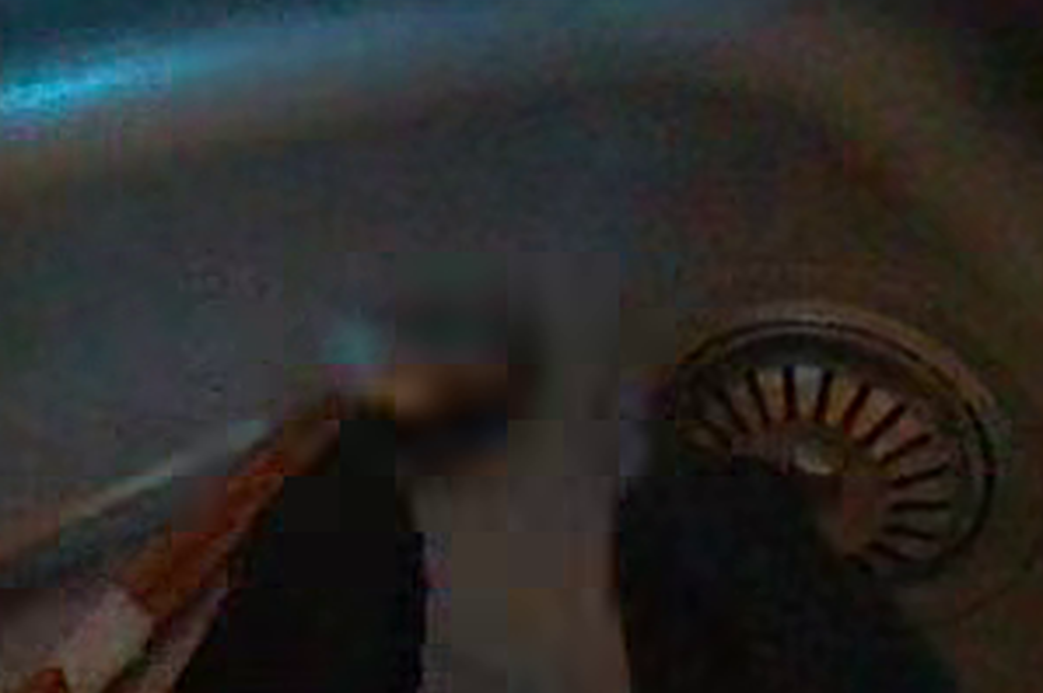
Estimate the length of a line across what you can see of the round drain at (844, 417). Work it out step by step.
Actual size ~ 7.8 cm
Edges: (719, 332), (986, 513)
Apparent size = sqrt((986 - 719)**2 + (513 - 332)**2) = 323 px
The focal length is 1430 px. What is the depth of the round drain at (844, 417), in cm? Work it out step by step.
Depth = focal length * actual size / apparent size = 1430 * 7.8 / 323 = 34.5 cm
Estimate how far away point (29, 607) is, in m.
0.32
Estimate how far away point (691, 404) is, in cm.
35.6
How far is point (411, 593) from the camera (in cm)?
8.6
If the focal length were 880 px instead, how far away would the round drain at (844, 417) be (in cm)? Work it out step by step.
Depth = focal length * actual size / apparent size = 880 * 7.8 / 323 = 21.3 cm
